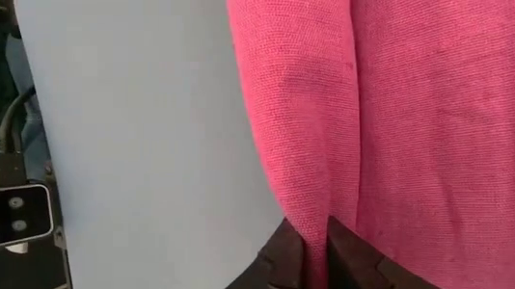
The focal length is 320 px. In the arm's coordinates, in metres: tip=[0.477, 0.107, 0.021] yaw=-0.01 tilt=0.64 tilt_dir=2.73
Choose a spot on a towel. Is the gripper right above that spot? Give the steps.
Towel: pixel (313, 226)
Going straight down, the gripper lands at: (342, 214)
Error right in the picture ~ 0.008 m, after correcting for the viewing angle (in raw pixels, the point is left of the landing spot)
Error up in the picture ~ 0.006 m, after correcting for the viewing angle (in raw pixels, the point is below the landing spot)
Picture right, in the arm's axes = (cos(yaw), sin(yaw)) = (cos(-0.01), sin(-0.01)) = (1.000, -0.010)
Picture up, in the arm's axes = (-sin(yaw), cos(yaw)) = (0.010, 1.000)
Move = error right * picture right + error up * picture up = 0.008 * (1.000, -0.010) + 0.006 * (0.010, 1.000) = (0.008, 0.006) m
Target = tip + move = (0.477, 0.107) + (0.008, 0.006) = (0.485, 0.113) m
Length of the move = sqrt(0.008**2 + 0.006**2) = 0.010 m
Lined up (within 0.02 m)? 0.010 < 0.02, so yes
